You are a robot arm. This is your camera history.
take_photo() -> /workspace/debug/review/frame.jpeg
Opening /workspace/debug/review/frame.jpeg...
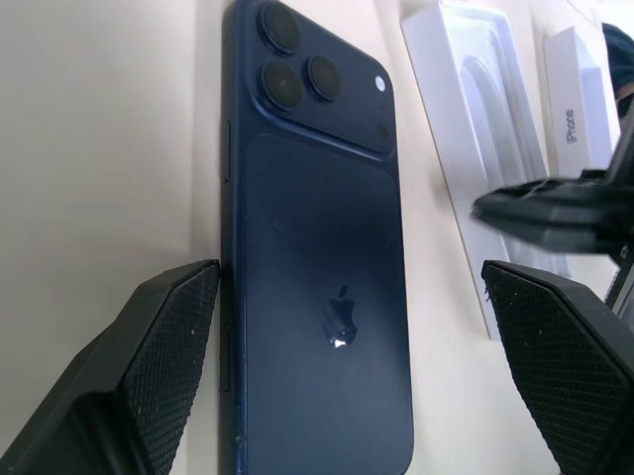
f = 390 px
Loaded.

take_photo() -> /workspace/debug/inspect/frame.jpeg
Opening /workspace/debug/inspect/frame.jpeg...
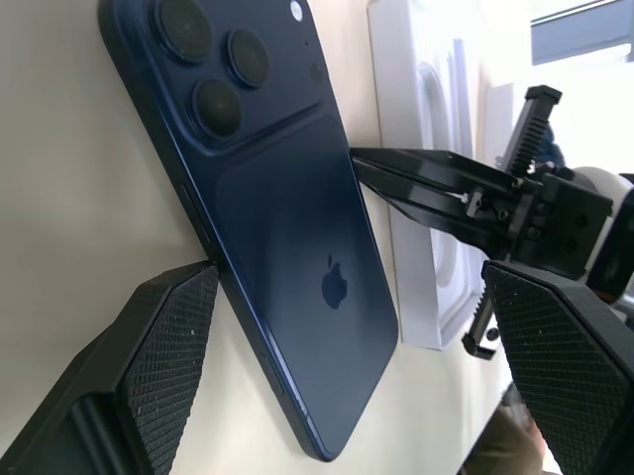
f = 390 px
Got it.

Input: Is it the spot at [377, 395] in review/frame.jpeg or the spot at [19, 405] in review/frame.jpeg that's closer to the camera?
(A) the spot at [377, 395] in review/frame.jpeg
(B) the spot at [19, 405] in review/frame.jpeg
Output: B
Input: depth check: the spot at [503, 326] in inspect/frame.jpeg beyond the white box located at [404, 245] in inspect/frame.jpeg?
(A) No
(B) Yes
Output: A
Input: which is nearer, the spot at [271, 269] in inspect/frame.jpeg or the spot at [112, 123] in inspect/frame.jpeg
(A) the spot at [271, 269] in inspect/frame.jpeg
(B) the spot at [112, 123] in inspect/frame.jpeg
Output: B
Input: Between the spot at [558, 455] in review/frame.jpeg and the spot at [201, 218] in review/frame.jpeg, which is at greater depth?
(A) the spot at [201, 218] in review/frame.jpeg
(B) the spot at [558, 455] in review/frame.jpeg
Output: A
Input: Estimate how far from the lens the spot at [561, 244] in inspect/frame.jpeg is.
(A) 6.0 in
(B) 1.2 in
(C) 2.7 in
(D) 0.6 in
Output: A
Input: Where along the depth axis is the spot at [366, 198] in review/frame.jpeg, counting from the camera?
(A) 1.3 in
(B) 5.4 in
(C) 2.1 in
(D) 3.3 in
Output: B
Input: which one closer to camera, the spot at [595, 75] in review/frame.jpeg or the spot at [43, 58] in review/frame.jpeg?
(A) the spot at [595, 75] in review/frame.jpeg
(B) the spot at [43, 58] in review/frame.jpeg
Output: B
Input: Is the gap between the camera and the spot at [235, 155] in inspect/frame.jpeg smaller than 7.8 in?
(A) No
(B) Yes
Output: B
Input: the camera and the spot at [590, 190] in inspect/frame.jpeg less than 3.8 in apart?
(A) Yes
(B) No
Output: B
